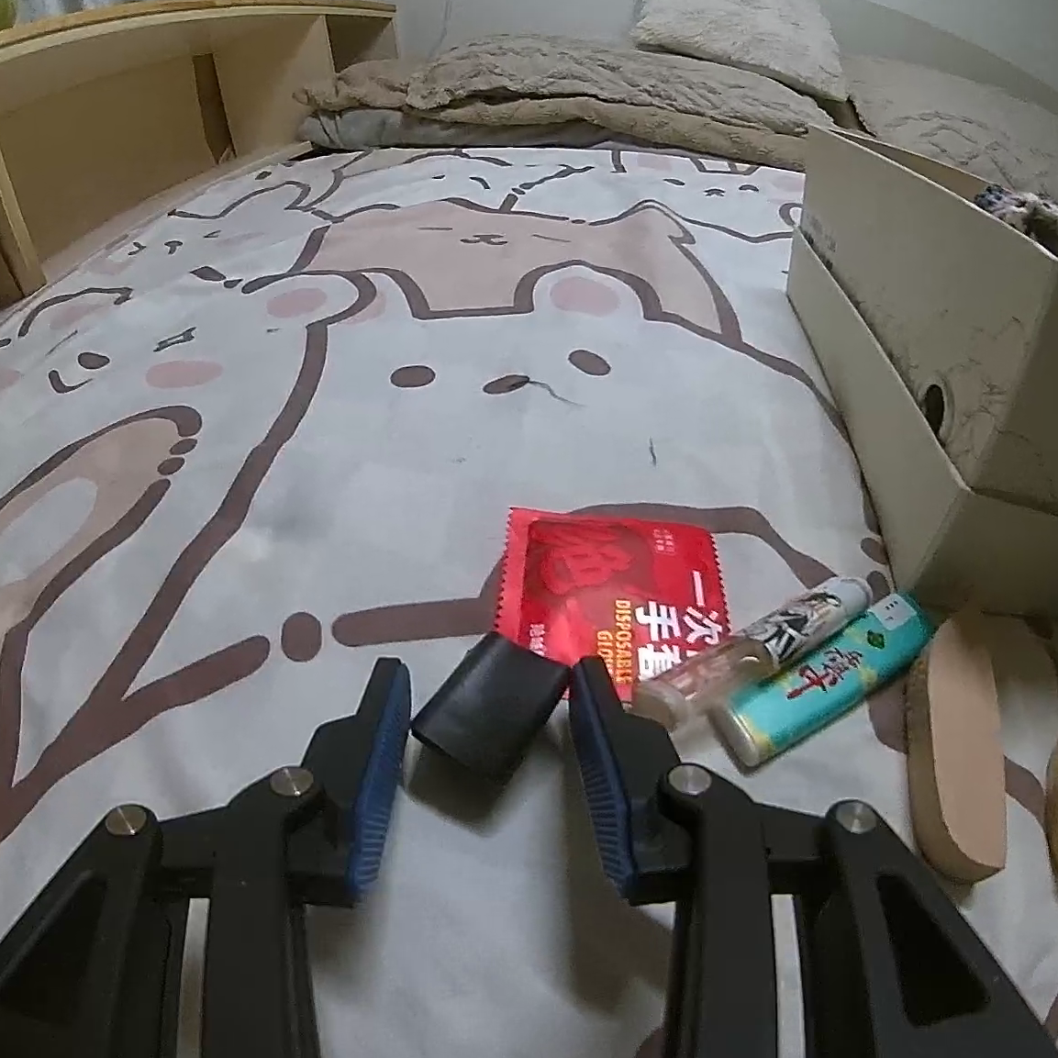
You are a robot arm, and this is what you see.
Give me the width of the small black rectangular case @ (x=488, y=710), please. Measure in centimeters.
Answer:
Around 2.1 cm across.
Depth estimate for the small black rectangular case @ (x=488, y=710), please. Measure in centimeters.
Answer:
It's about 10.8 cm away.
